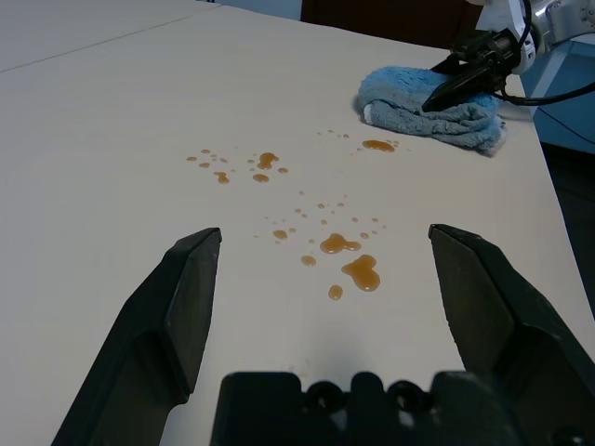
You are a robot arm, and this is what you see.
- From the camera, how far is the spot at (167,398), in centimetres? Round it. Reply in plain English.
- 8 cm or so.
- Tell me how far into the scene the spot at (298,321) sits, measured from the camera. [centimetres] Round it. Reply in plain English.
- Around 20 cm.
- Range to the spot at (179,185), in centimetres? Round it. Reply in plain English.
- Its depth is about 28 cm.
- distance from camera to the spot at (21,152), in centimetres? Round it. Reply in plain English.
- Approximately 28 cm.
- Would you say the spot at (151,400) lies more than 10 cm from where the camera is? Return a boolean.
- false
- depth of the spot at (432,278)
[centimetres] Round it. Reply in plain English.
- Around 23 cm.
